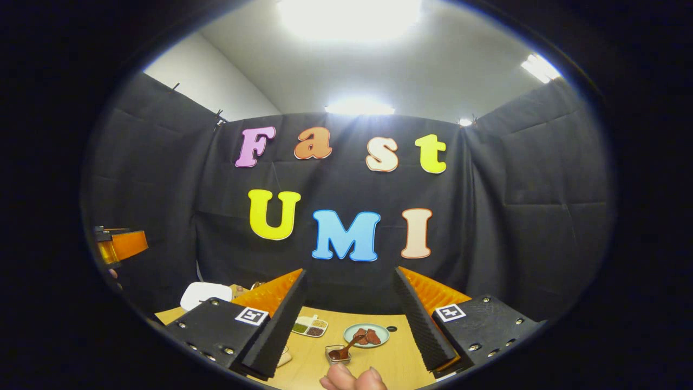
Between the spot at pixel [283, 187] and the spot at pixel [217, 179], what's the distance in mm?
499
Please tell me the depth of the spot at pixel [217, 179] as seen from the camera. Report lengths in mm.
889
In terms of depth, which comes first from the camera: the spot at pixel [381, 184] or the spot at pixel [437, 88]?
spot at pixel [381, 184]
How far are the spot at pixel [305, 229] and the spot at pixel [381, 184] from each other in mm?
469
